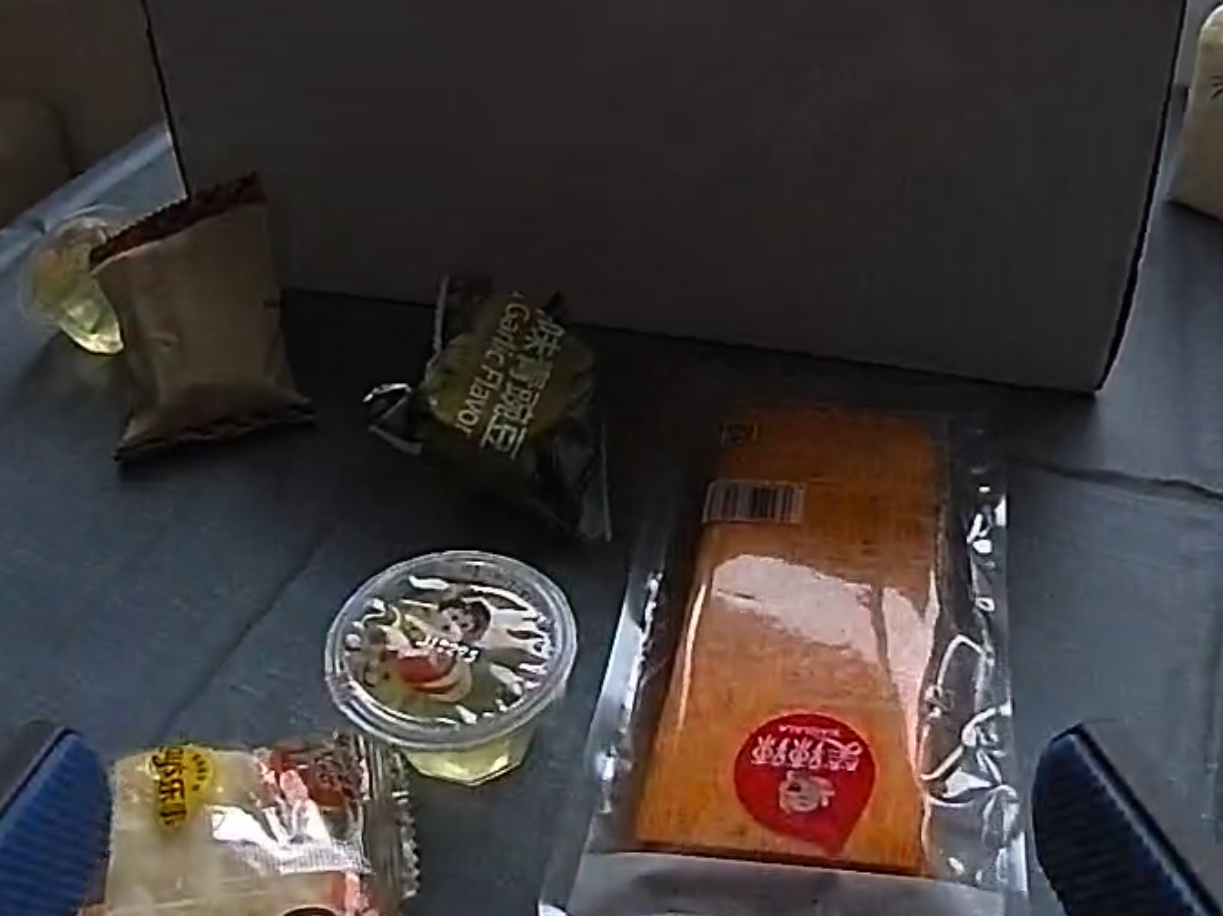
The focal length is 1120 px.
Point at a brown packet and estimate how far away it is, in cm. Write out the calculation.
Position in the image: (200, 328)
Edge pixels: (122, 334), (281, 301)
Size in the image = √((281 − 122)² + (334 − 301)²) = 162 px
Actual size ≈ 4.8 cm
Depth = focal length × actual size / size in the image = 1120 × 4.8 / 162 = 33.2 cm
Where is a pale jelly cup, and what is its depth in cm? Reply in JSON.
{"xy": [73, 282], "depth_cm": 32.7}
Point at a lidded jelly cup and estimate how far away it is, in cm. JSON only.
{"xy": [449, 658], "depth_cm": 20.5}
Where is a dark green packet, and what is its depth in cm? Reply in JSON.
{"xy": [500, 400], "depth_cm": 26.2}
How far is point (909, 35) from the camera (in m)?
0.246
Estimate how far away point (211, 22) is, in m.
0.303
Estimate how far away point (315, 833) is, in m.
0.189
